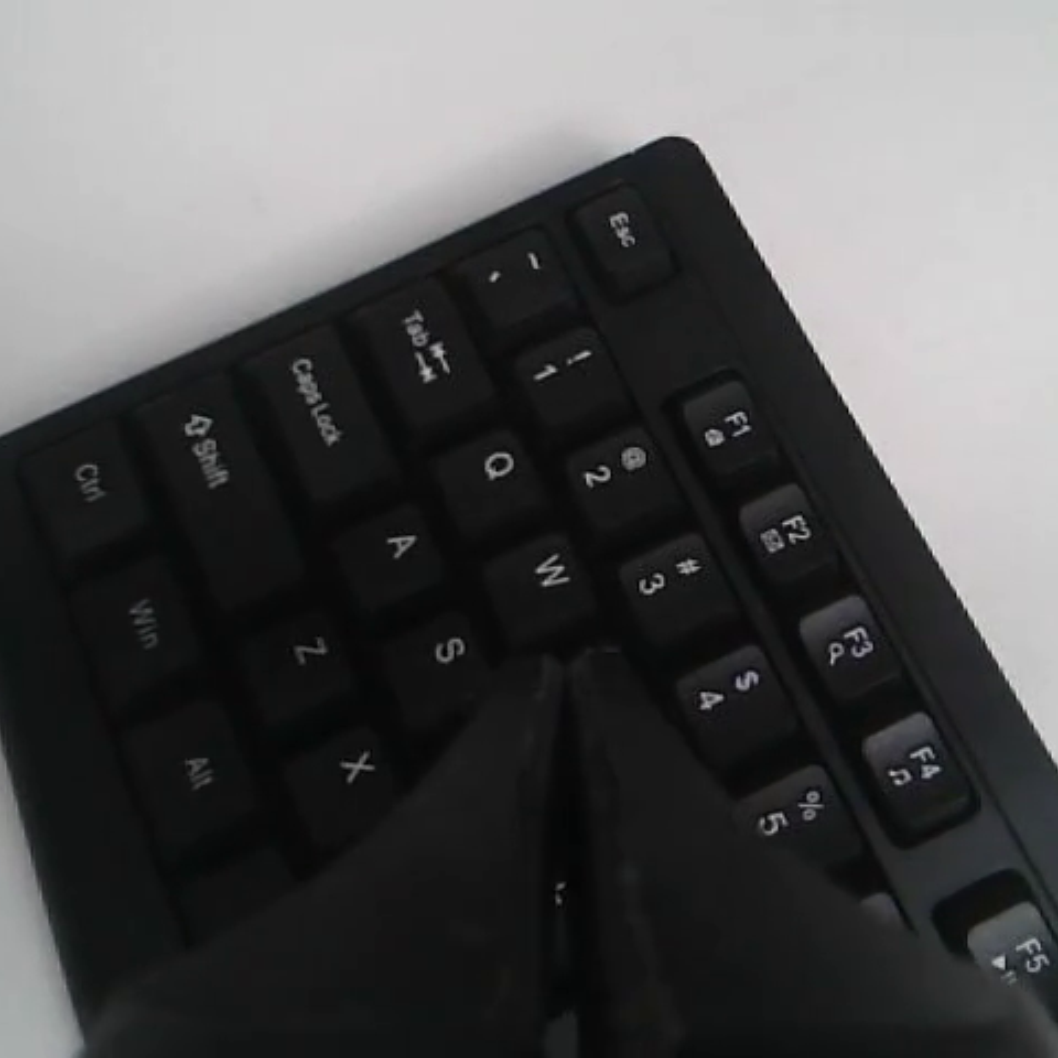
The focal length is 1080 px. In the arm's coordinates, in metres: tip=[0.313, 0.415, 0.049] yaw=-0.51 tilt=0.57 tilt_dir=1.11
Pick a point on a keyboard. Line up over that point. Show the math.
Keyboard: pixel (563, 430)
Spot straight below the gripper: (560, 767)
Offset right in the picture ≈ 0.001 m
Offset up in the picture ≈ 0.052 m
Picture right, in the arm's axes = (cos(yaw), sin(yaw)) = (cos(-0.51), sin(-0.51)) = (0.873, -0.488)
Picture up, in the arm's axes = (-sin(yaw), cos(yaw)) = (0.488, 0.873)
Move = offset right × picture right + offset up × picture up = 0.001 × (0.873, -0.488) + 0.052 × (0.488, 0.873) = (0.026, 0.045) m
Target = tip + move = (0.313, 0.415) + (0.026, 0.045) = (0.339, 0.460) m
Length of the move = √(0.026² + 0.045²) = 0.052 m
Lined up before moving (within 0.02 m)? 0.052 ≥ 0.02, so no
